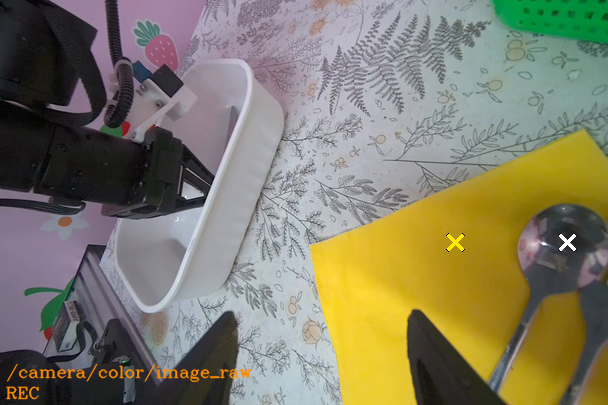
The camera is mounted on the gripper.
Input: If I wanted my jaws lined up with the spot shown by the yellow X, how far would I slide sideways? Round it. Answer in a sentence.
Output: In the left-right direction, the spot shown by the yellow X is displaced from the claw by 0.09 m right.
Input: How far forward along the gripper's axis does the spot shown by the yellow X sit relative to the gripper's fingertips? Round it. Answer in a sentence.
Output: Ignoring sideways offset, the spot shown by the yellow X is ahead of the fingertips along the gripper's axis by 0.07 m.
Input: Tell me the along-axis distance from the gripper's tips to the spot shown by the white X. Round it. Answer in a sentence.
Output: Measured along the approach axis, the fingertips are short of the spot shown by the white X by 0.04 m.
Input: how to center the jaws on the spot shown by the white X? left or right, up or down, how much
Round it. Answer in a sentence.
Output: Pointing the fingers straight at the spot shown by the white X calls for a shift of 0.12 m right and 0.00 m up.
